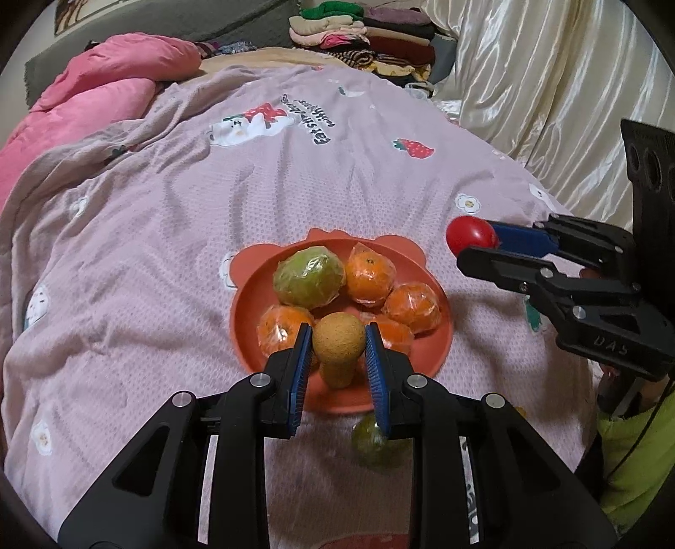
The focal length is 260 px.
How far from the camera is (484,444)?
0.053 m

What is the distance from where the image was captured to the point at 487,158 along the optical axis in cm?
37.9

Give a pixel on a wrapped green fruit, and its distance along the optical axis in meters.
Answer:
(308, 276), 0.167 meters

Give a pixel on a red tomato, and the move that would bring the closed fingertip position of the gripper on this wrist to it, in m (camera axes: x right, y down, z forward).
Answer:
[470, 233], offset (0.073, -0.055, -0.002)

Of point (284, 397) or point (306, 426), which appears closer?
point (284, 397)

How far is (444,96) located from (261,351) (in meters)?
1.631

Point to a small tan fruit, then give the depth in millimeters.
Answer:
[337,373], 136 millimeters

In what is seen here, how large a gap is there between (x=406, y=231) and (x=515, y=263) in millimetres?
142

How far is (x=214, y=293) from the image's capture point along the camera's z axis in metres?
0.176

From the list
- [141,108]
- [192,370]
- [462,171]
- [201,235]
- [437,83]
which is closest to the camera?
[192,370]

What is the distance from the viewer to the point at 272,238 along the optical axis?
0.213 m

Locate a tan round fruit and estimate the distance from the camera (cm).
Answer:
(339,337), 11.0 cm

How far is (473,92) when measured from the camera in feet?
3.353

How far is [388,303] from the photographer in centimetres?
18.0

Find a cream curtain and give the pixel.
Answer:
(547,85)

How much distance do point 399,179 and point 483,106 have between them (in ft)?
4.268

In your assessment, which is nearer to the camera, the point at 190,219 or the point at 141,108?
the point at 190,219

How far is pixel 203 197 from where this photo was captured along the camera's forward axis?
22.6 cm

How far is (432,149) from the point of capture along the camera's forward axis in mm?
362

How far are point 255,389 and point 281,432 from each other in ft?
0.053

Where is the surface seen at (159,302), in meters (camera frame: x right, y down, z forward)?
(-0.124, 0.022, 0.150)

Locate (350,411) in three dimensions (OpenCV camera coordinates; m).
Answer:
(0.008, 0.081, 0.134)

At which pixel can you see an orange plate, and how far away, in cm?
(247, 313), 16.7 cm
